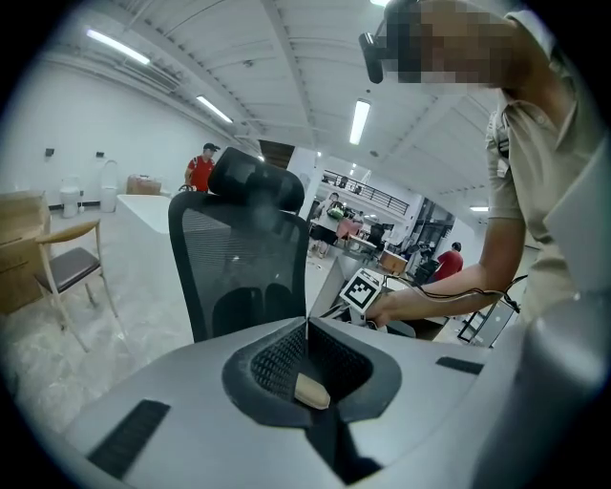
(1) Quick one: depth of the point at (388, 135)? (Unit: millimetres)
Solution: roughly 2151 mm
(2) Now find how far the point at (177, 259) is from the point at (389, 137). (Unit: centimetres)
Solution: roughly 346.9 cm
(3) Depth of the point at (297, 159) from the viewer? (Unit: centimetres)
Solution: roughly 411.0 cm
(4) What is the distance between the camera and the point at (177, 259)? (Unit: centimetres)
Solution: roughly 28.8 cm
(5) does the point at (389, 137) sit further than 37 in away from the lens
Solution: yep
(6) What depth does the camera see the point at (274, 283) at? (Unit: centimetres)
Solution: roughly 51.7 cm
